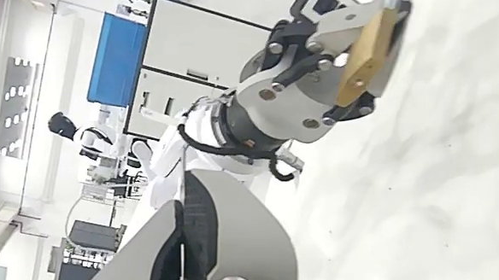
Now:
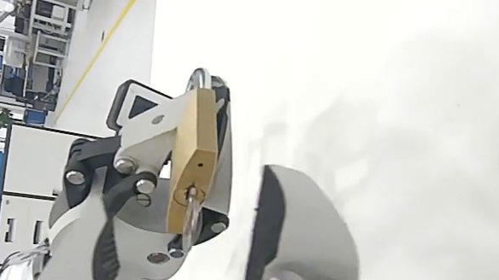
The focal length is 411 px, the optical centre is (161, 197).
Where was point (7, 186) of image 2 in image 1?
[146, 60]
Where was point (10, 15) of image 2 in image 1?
out of view
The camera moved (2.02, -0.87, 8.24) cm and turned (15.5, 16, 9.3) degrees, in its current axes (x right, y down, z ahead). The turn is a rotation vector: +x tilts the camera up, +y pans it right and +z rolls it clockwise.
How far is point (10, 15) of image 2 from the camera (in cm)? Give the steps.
In image 1: out of view, so can't triangulate
Depth ~ 492.7 cm
